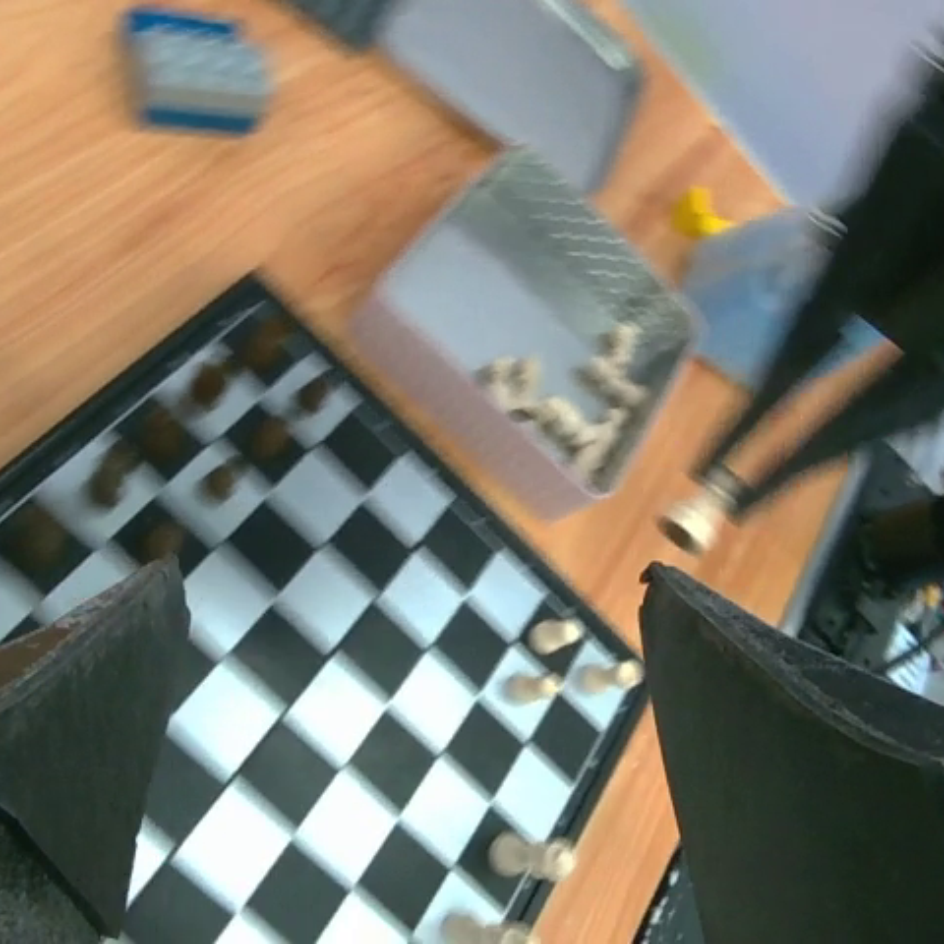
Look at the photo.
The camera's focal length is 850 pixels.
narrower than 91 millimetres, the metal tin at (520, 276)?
nope
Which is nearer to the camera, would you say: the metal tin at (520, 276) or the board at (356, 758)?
the board
